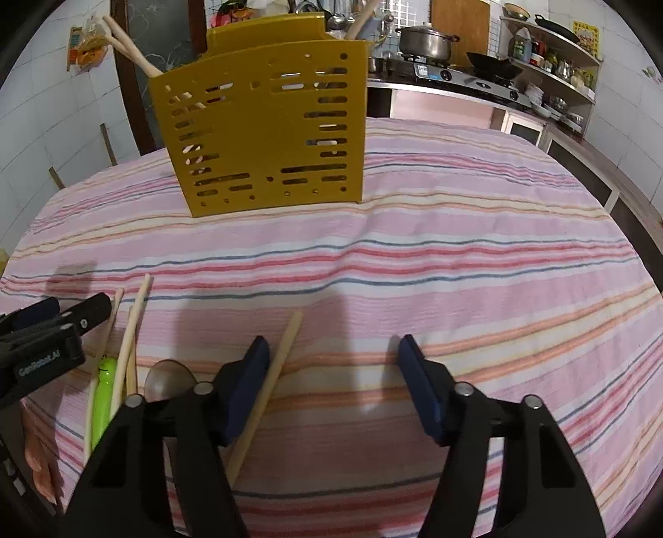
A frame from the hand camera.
Question: Give an estimate of the distance between the yellow perforated utensil holder at (x=265, y=128) and the spot at (x=454, y=244). Give it in centimeters.
Answer: 15.6 centimeters

Question: How far back from the lens is the spot at (x=146, y=307) (centimeters)?
Answer: 13.7 centimeters

Question: The yellow perforated utensil holder at (x=265, y=128): more than 30 centimeters from the lens or not? Yes or no?
Answer: no

Question: Distance of the spot at (x=232, y=287) from camera < 30 centimeters? Yes or no?
Answer: yes

Question: Find the distance between the spot at (x=143, y=281) and the spot at (x=248, y=459). Give it in centimeters.
Answer: 14.0 centimeters

